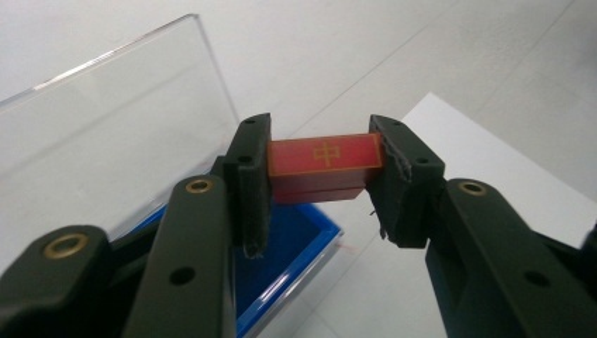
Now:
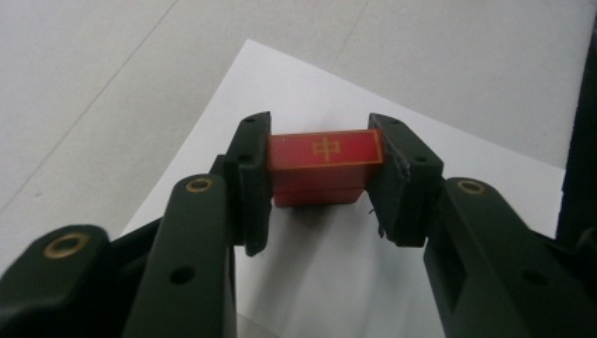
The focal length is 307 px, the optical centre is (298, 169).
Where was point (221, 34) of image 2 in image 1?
[415, 80]
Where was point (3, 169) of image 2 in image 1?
[297, 110]
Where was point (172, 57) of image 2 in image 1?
[387, 83]
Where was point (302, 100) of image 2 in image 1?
[457, 127]
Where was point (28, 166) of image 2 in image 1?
[310, 113]
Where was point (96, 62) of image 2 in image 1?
[346, 73]
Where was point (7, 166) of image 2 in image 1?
[299, 109]
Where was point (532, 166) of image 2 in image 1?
[581, 200]
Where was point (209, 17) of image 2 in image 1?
[408, 70]
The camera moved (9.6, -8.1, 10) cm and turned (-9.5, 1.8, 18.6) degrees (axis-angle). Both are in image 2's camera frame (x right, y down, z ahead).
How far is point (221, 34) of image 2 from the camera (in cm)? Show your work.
In image 1: (415, 80)
Lens distortion: small
With the camera's turn undone = (415, 80) rotated by (9.5, -1.8, -18.6) degrees = (367, -11)
Shift in x = 367 - 221 = 146 px
Pixels from centre = 367 - 298 = 69 px
Depth = (focal length × move right - pixels from centre × move ahead) / shift = (307 × 9.6 - 69 × 10) / 146 = (2947.2 - 690) / 146 = 2257.2 / 146 = 15.5 cm
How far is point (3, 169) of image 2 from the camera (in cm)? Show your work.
In image 1: (297, 110)
Lens distortion: small
With the camera's turn undone = (297, 110) rotated by (9.5, -1.8, -18.6) degrees = (259, 61)
Shift in x = 259 - 3 = 256 px
Pixels from centre = 259 - 298 = -39 px
Depth = (focal length × move right - pixels from centre × move ahead) / shift = (307 × 9.6 - (-39) × 10) / 256 = (2947.2 - (-390)) / 256 = 3337.2 / 256 = 13.0 cm
